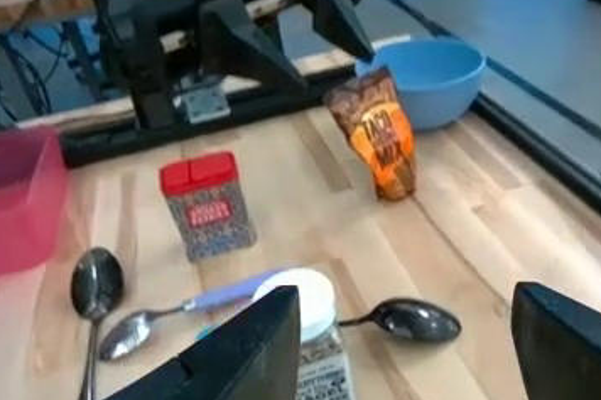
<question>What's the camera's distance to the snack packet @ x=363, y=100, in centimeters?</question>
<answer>roughly 51.3 cm</answer>
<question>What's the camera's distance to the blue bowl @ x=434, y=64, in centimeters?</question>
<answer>roughly 69.0 cm</answer>
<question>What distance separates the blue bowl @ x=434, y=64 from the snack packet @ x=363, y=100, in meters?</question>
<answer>roughly 0.214 m</answer>
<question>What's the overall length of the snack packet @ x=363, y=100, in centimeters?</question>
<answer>roughly 12.2 cm</answer>
